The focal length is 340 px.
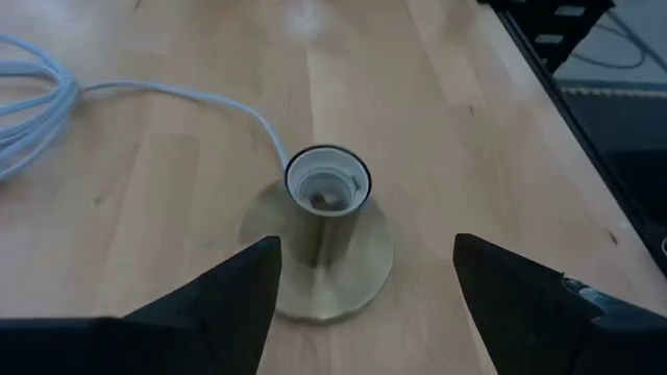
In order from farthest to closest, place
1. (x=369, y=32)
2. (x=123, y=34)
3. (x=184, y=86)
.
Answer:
(x=369, y=32)
(x=123, y=34)
(x=184, y=86)

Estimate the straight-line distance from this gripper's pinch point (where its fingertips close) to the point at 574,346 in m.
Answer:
0.06

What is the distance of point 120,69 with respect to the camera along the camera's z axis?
0.29m

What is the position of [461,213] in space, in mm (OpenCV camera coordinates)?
(94, 17, 251)

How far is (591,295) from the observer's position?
0.07 meters

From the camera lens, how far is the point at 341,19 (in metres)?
0.38

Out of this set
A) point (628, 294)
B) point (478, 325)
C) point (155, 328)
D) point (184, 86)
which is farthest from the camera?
point (184, 86)

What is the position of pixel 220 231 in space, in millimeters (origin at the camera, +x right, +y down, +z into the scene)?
(-75, 27, 218)

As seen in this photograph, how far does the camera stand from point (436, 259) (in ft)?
0.75

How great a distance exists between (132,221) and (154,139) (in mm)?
70

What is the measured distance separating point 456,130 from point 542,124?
0.302ft

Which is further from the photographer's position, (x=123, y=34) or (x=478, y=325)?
(x=123, y=34)

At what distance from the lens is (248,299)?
0.08 meters

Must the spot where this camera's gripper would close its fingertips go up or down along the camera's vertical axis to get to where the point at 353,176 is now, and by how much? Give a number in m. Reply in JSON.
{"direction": "up", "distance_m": 0.026}

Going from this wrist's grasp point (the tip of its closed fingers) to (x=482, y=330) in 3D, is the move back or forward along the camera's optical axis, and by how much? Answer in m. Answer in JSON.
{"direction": "back", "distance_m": 0.019}

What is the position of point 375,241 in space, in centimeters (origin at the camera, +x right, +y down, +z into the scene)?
(2.7, 3.4, 22.9)

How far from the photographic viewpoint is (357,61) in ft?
1.10

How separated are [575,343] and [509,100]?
32.4cm

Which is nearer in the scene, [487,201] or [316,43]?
[487,201]

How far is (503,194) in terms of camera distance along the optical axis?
26.6 centimetres

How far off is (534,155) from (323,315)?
0.23 meters

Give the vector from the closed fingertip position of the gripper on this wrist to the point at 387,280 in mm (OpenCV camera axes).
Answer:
(23, 38, 105)

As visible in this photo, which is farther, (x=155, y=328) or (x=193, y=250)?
(x=193, y=250)

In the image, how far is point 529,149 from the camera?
0.30 metres

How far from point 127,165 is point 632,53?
2727mm

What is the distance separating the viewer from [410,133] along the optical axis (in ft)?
0.95

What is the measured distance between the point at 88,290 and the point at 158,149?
0.10 metres
